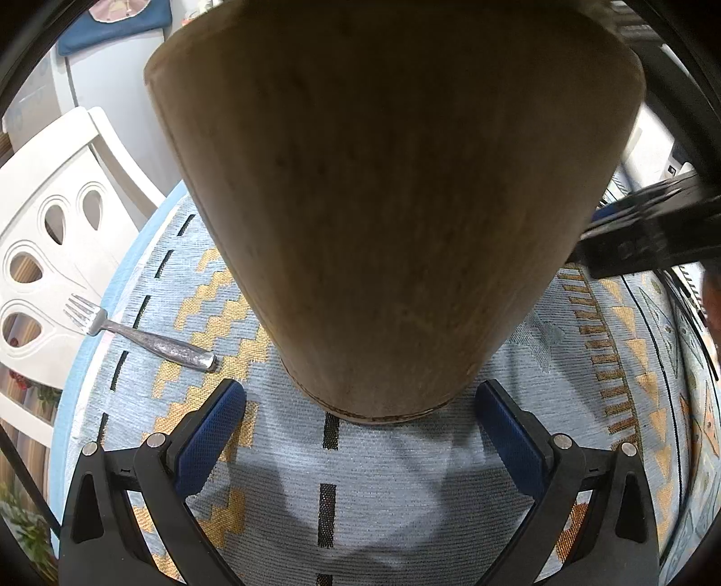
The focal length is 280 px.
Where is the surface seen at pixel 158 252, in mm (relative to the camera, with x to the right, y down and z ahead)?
(-148, -37, 164)

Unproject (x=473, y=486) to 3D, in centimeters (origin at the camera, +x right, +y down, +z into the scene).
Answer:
(4.6, 7.4, 8.6)

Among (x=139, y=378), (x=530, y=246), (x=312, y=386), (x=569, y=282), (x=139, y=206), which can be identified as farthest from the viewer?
(x=139, y=206)

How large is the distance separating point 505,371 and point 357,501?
0.09 metres

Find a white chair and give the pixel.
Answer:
(49,244)

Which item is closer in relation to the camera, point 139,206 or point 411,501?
point 411,501

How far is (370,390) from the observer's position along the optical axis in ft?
0.24

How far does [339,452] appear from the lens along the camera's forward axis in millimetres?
97

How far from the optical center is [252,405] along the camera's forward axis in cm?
10.8

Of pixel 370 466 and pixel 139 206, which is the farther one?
pixel 139 206

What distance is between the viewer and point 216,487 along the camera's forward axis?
0.08m

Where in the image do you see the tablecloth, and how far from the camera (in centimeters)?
(382, 473), 9.2 centimeters

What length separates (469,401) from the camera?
109mm

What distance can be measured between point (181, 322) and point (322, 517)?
0.12 m

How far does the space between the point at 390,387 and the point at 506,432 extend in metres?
0.05

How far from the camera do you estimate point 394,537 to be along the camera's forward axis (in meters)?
0.07

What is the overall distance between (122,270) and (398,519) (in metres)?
0.24

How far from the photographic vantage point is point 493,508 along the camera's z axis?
0.08 metres

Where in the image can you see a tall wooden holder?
(391, 203)

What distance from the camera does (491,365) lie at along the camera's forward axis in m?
0.12
